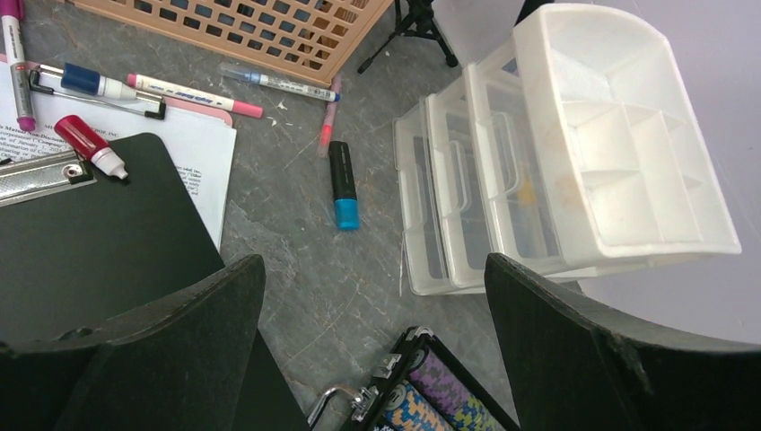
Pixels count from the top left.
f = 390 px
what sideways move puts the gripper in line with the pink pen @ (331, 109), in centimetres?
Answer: 5.4 centimetres to the left
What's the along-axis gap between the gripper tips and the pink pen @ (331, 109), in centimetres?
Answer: 30.7 centimetres
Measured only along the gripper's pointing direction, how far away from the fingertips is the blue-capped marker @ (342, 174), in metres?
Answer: 0.232 metres
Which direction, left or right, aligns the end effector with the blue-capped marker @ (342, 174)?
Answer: left
